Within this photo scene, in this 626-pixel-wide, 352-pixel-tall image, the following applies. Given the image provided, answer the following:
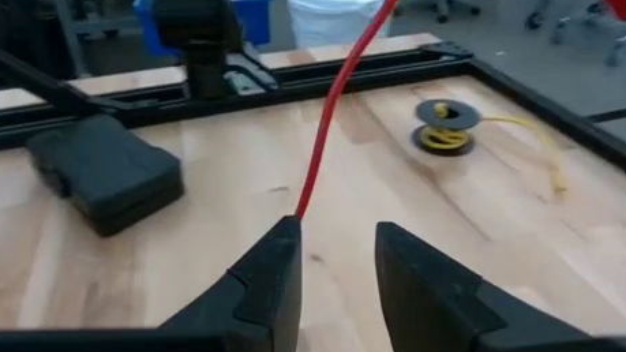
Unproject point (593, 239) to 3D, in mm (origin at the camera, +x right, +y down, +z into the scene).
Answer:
(227, 51, 364)

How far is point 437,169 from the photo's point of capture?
0.45 m

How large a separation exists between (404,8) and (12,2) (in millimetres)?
2704

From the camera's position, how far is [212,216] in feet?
1.29

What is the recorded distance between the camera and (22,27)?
2027 millimetres

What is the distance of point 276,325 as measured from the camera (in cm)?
6.3

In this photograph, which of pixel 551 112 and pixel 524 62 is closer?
pixel 551 112

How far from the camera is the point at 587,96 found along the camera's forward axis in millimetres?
2275

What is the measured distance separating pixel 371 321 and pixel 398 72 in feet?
1.29

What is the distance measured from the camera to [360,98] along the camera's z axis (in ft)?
1.90

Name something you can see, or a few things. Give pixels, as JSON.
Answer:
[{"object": "red cord", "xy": [318, 148]}]

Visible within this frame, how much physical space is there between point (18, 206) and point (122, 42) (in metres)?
2.85

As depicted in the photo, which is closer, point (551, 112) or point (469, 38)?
point (551, 112)

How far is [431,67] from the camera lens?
2.021ft

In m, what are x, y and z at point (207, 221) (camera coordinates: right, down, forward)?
(-0.093, 0.040, 0.387)

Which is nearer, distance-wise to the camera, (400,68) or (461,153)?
(461,153)

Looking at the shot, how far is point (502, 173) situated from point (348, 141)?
161 mm

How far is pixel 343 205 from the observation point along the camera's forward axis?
40.3 cm
